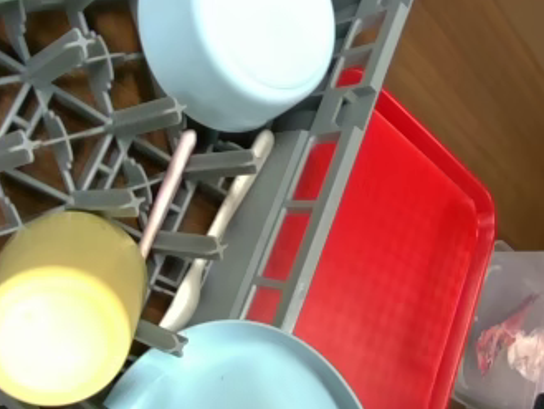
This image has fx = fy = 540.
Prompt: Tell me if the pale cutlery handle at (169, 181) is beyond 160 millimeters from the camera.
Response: Yes

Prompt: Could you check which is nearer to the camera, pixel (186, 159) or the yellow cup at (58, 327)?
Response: yellow cup at (58, 327)

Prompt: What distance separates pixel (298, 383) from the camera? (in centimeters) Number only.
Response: 26.9

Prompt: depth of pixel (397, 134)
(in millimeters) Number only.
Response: 506

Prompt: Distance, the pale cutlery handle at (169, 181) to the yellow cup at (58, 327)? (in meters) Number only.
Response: 0.134

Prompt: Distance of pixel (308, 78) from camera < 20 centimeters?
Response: No

